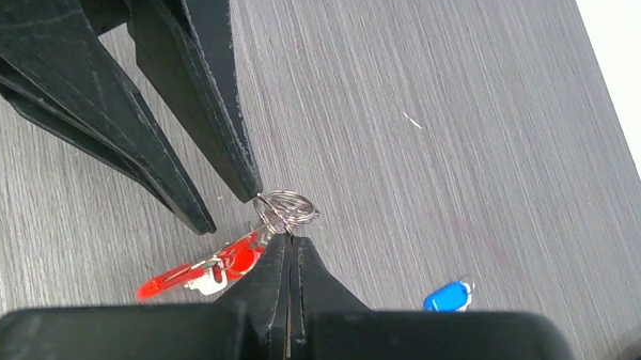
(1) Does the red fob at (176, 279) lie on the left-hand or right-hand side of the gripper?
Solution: left
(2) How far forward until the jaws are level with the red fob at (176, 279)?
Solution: 5.6cm
